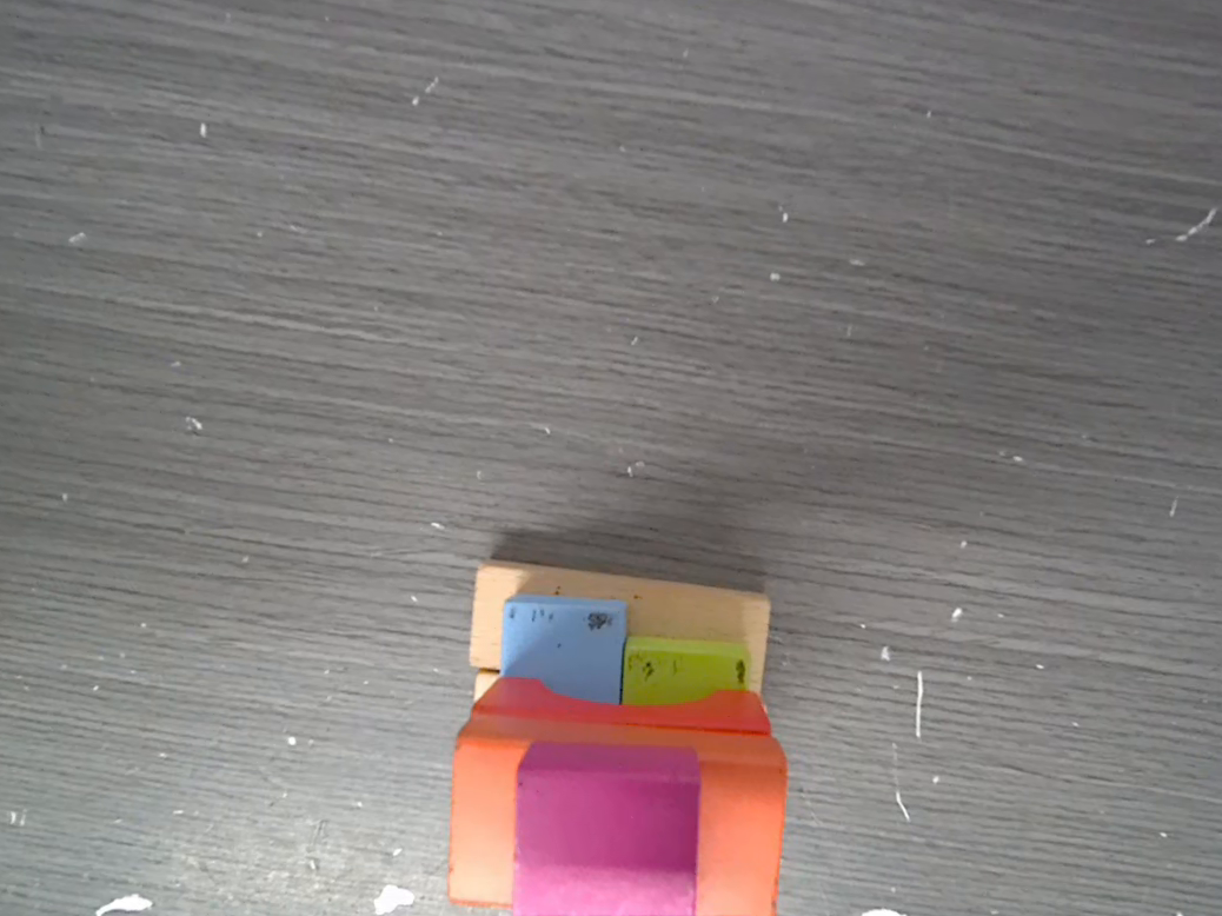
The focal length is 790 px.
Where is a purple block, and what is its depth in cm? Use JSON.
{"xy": [605, 800], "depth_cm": 12.6}
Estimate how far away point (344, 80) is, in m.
0.204
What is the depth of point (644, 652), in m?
0.185
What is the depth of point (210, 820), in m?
0.219
